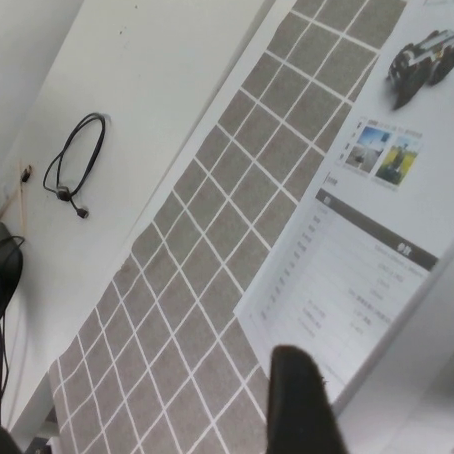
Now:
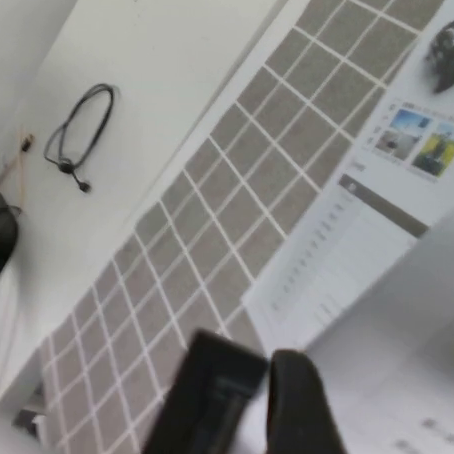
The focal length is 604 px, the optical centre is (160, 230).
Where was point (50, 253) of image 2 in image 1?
[54, 279]
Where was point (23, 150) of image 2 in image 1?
[23, 181]
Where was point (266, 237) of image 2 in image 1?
[252, 250]
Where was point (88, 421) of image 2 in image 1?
[99, 439]
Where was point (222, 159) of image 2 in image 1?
[208, 178]
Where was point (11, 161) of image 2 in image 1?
[12, 192]
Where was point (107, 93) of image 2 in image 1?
[99, 122]
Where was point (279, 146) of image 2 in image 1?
[259, 163]
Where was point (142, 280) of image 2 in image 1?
[141, 299]
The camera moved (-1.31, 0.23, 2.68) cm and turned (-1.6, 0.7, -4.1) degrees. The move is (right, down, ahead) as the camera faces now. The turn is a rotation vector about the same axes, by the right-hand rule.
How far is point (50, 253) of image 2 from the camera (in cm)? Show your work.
Match in image 1: (54, 279)
Lens distortion: small
With the camera's turn undone = (54, 279) rotated by (1.6, -0.7, 4.1) degrees = (44, 254)
Parallax in x = 44 − 50 = -6 px, too small to triangulate
Depth by eye ≈ 77.2 cm
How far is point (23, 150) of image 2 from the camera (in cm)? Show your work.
Match in image 1: (23, 181)
Lens distortion: small
With the camera's turn undone = (23, 181) rotated by (1.6, -0.7, 4.1) degrees = (19, 154)
Parallax in x = 19 − 23 = -4 px, too small to triangulate
Depth by eye ≈ 102.3 cm
